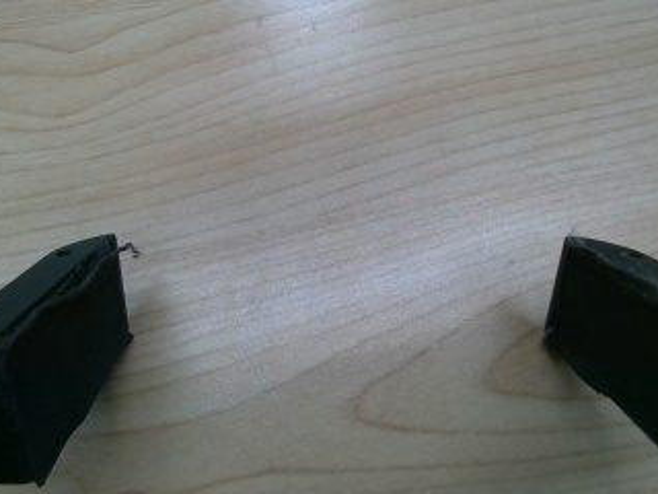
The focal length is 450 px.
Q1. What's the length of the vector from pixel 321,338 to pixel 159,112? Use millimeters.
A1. 77 millimeters.

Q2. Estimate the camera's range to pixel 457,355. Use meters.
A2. 0.098 meters.

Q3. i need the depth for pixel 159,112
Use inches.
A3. 4.7 inches.

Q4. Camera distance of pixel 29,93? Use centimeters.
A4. 12.0 centimeters.

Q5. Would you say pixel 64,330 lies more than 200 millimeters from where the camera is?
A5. No.

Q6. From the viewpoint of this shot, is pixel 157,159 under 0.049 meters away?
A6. No.

